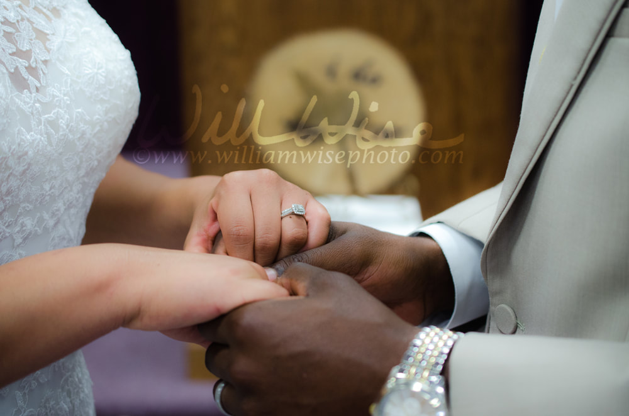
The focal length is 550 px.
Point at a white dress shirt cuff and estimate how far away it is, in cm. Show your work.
Pixel: (460, 274)
Endpoints: (449, 226), (469, 320)
Apparent size = sqrt((469 - 449)**2 + (320 - 226)**2) = 96 px
Physical size ~ 8.3 cm
Depth = focal length * physical size / apparent size = 550 * 8.3 / 96 = 47.6 cm
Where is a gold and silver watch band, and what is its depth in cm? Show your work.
Pixel: (424, 355)
Endpoints: (385, 388), (453, 332)
Apparent size = sqrt((453 - 385)**2 + (388 - 332)**2) = 88 px
Physical size ~ 4.9 cm
Depth = focal length * physical size / apparent size = 550 * 4.9 / 88 = 30.6 cm
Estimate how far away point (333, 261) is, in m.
0.409
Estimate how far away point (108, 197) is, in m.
0.530
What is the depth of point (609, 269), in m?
0.324
